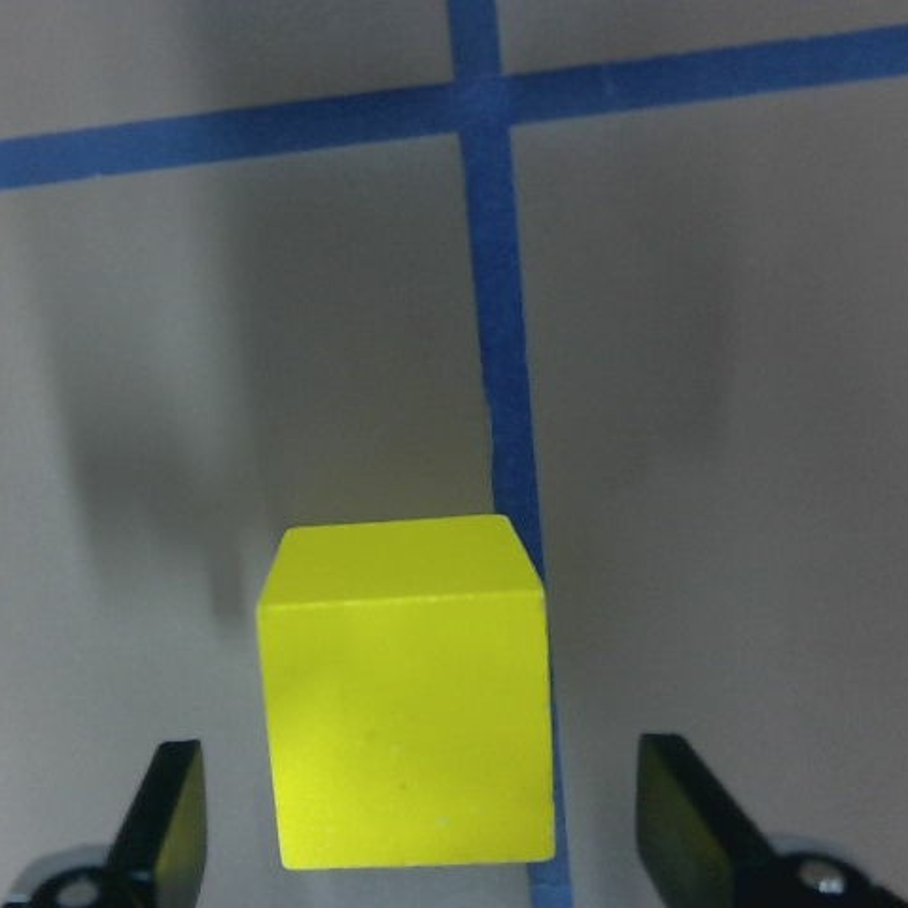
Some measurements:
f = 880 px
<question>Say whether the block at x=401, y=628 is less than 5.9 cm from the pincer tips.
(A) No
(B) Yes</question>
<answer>(B)</answer>
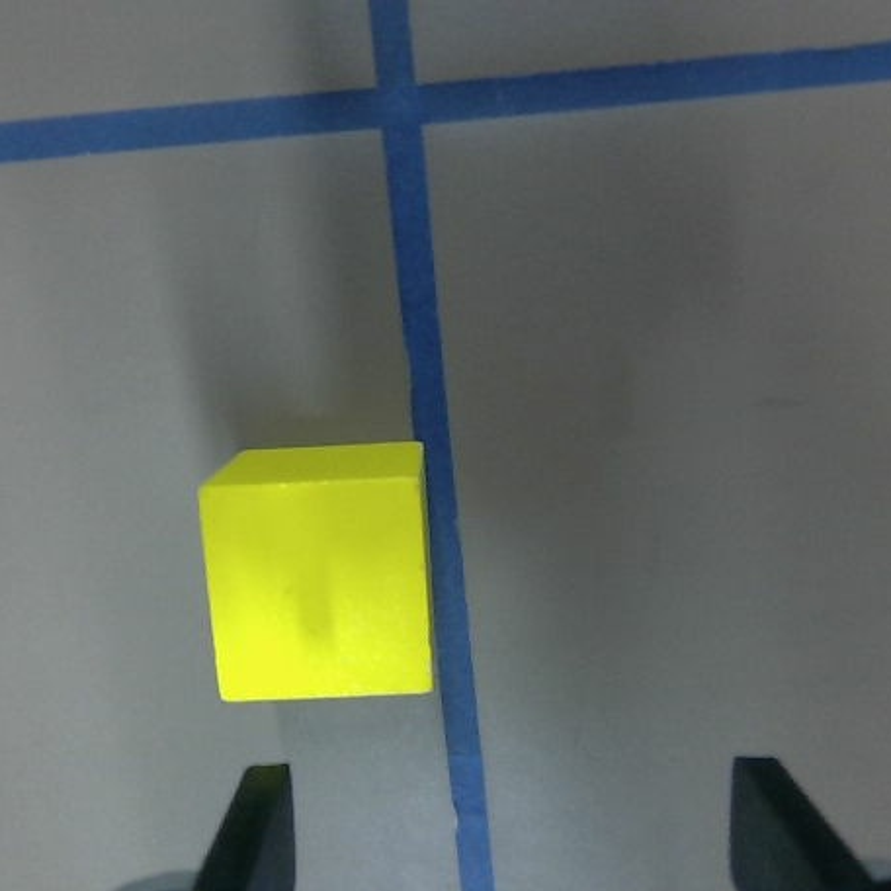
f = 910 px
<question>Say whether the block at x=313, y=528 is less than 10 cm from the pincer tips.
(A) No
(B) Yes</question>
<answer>(B)</answer>
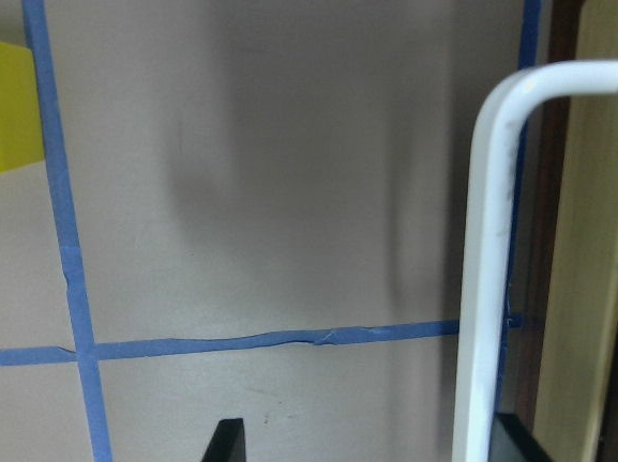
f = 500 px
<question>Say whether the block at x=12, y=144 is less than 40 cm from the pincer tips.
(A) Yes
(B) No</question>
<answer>(A)</answer>
